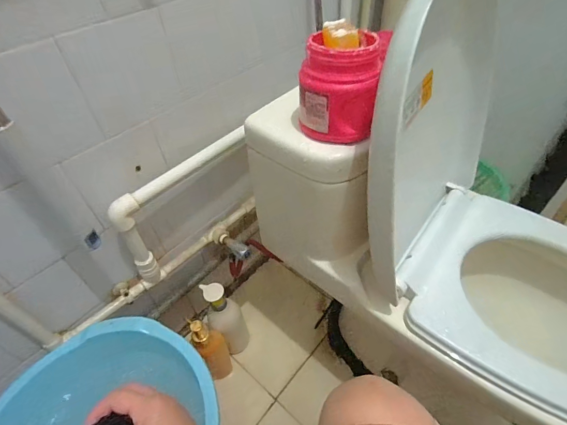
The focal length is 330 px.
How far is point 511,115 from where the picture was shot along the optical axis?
3.135 ft

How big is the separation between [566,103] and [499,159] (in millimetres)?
237

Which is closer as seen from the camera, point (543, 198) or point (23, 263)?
point (23, 263)

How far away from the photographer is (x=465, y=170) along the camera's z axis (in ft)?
2.064

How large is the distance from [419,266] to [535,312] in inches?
12.31

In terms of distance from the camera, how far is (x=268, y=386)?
82.6 centimetres

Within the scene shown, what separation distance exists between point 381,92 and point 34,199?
1.614 ft

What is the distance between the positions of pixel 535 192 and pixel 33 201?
4.080 ft

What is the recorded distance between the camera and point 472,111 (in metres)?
0.564

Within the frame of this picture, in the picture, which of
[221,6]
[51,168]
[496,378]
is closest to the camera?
[496,378]

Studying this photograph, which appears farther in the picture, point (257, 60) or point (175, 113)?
point (257, 60)

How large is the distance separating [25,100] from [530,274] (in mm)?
866

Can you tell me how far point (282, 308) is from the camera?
968 mm

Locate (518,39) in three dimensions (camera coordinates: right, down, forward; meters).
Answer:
(0.624, -0.459, 0.863)

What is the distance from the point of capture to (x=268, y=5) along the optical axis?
2.081ft

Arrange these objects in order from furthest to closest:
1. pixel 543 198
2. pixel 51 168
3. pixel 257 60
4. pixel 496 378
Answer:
pixel 543 198, pixel 257 60, pixel 51 168, pixel 496 378

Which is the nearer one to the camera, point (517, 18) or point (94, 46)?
point (94, 46)

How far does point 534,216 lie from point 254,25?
24.92 inches

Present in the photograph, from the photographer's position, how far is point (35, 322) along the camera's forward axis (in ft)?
1.847

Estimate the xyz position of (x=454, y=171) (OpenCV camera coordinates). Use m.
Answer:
(0.331, -0.079, 0.628)

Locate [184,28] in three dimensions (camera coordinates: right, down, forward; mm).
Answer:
(-158, -296, 533)

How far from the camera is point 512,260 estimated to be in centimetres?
64.5

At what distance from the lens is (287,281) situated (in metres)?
0.981
